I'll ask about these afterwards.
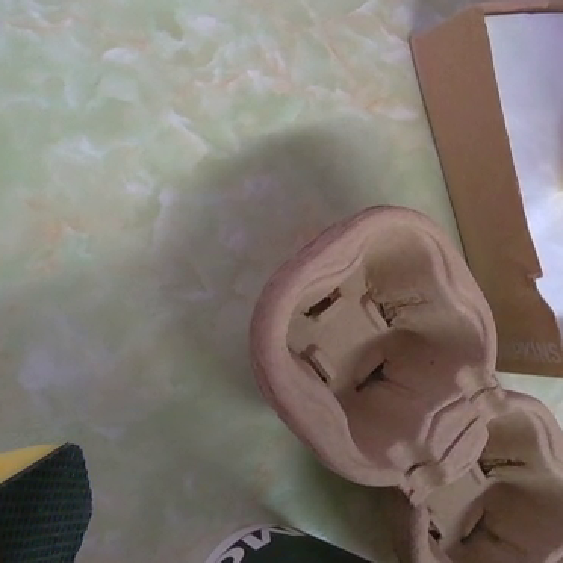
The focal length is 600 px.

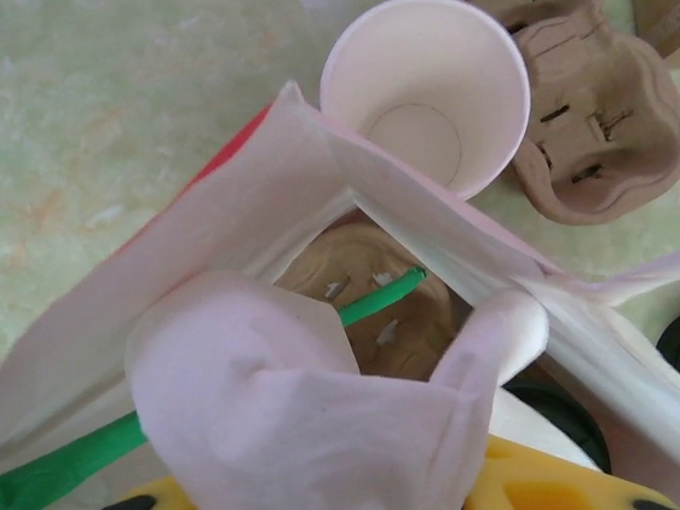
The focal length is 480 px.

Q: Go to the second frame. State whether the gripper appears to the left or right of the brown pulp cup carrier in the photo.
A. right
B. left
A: B.
